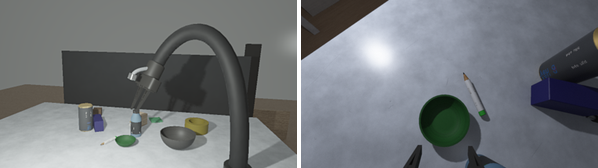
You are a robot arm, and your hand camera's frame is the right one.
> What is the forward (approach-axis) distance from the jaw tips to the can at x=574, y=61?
11.9 cm
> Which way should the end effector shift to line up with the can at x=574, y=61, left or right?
right
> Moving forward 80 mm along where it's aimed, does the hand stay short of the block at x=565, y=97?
yes
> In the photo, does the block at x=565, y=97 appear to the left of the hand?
no
